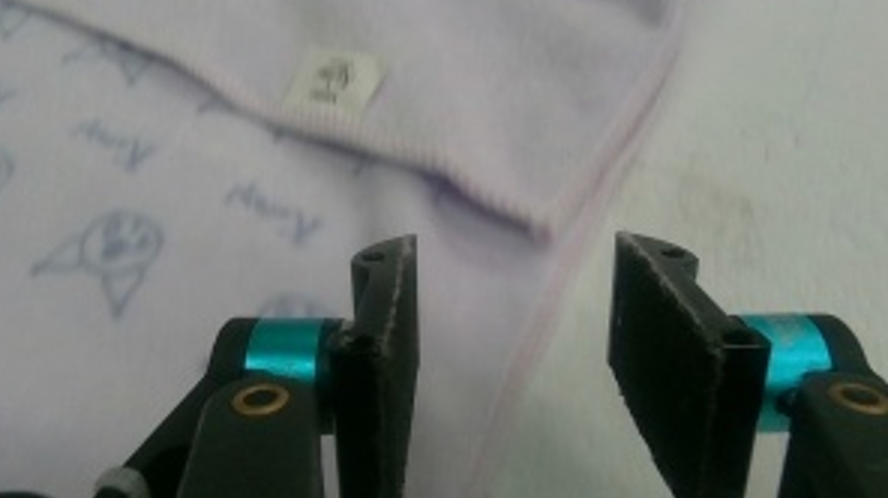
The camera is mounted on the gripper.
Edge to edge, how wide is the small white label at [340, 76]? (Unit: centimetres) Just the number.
2.4
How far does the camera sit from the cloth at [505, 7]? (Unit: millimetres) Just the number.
210
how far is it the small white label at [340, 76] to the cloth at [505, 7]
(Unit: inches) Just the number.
2.4
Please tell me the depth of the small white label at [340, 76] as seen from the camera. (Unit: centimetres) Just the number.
19.3
